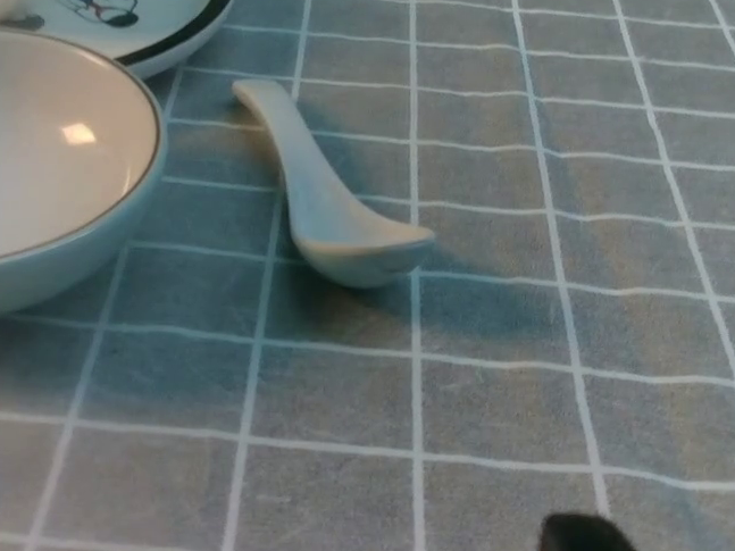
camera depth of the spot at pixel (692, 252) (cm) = 35.7
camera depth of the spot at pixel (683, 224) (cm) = 37.0
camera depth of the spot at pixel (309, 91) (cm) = 41.7
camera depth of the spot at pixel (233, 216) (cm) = 35.2
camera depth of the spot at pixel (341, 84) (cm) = 42.2
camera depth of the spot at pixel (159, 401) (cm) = 28.5
